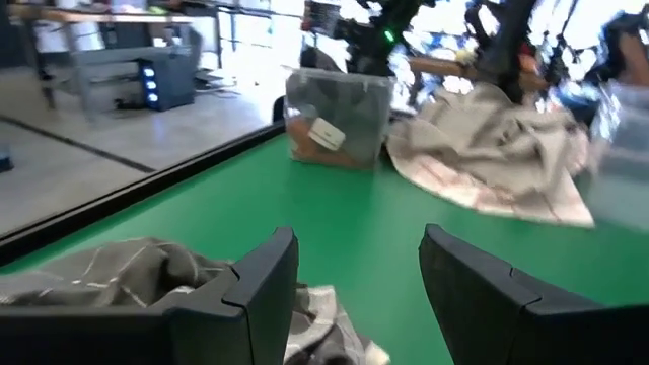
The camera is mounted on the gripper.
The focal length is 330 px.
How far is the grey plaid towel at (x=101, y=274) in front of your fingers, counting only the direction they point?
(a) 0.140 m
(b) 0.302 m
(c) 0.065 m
(c)
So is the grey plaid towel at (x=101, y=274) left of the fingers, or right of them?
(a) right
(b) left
(b)
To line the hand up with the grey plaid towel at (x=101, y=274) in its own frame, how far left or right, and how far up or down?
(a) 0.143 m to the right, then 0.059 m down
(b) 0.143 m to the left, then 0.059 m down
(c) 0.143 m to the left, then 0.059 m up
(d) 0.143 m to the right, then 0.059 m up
(b)
